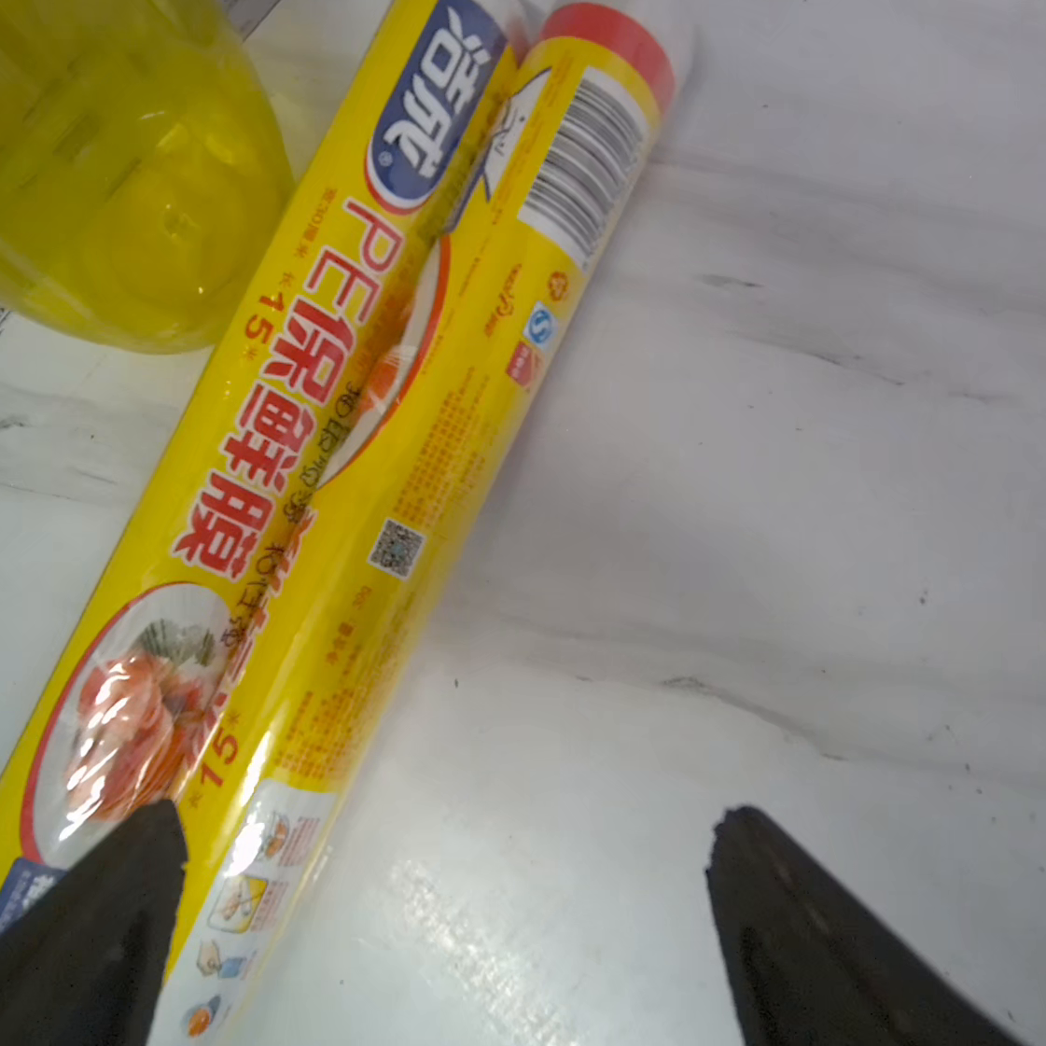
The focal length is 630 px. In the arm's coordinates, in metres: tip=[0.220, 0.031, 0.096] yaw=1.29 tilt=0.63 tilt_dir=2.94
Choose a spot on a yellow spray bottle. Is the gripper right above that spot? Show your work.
Yellow spray bottle: at (11, 129)
Spot straight below the gripper: (476, 729)
Offset right in the picture ≈ -0.083 m
Offset up in the picture ≈ 0.115 m
Picture right, in the arm's axes = (cos(yaw), sin(yaw)) = (cos(1.29), sin(1.29)) = (0.277, 0.961)
Picture up, in the arm's axes = (-sin(yaw), cos(yaw)) = (-0.961, 0.277)
Move = offset right * picture right + offset up * picture up = -0.083 * (0.277, 0.961) + 0.115 * (-0.961, 0.277) = (-0.134, -0.048) m
New position = tip + move = (0.220, 0.031) + (-0.134, -0.048) = (0.086, -0.017) m
Length of the move = sqrt((-0.134)^2 + (-0.048)^2) = 0.142 m
Lined up (within 0.02 m)? 0.142 >= 0.02, so no
